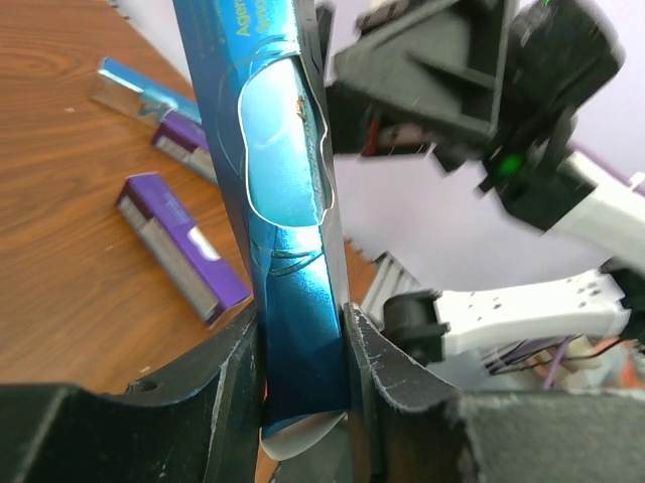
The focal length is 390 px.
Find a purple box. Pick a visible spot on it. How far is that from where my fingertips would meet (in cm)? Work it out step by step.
Where the fingertips would meet: at (307, 309), depth ~ 14.8 cm
Purple box: at (207, 281), depth ~ 41.6 cm
Forward = object depth - fingertip depth = 41.6 - 14.8 = 26.8 cm
Right of the fingertips ~ -12.1 cm
Down from the fingertips ~ 1.4 cm
Total distance = sqrt(forward**2 + right**2 + down**2) = sqrt(26.8**2 + (-12.1)**2 + 1.4**2) = 29.4 cm
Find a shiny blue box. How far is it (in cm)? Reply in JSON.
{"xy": [252, 49], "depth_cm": 10.9}
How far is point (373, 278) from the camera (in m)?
0.717
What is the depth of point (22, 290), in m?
0.340
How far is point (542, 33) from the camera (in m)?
0.237
